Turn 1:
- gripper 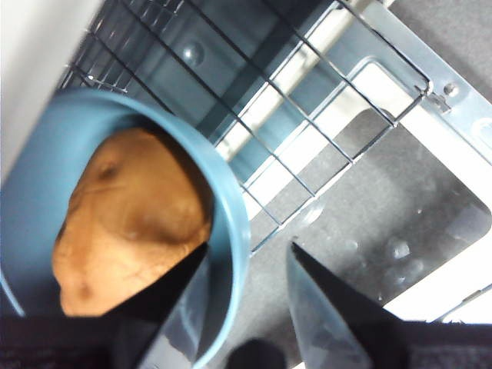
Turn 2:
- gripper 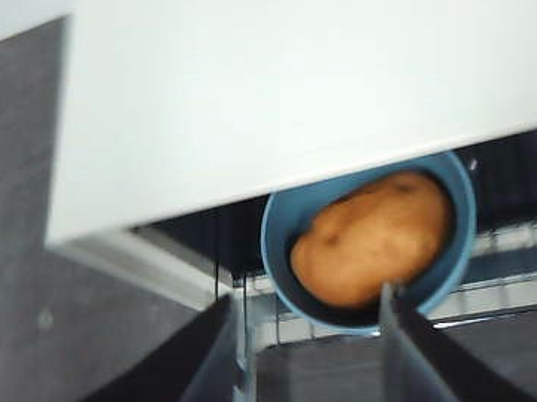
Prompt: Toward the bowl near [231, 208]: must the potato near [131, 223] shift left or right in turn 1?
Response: Right.

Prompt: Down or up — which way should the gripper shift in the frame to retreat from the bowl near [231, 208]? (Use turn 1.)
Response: Down.

